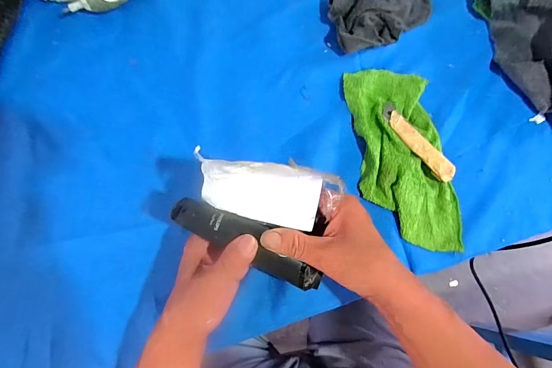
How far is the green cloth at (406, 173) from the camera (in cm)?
38.4
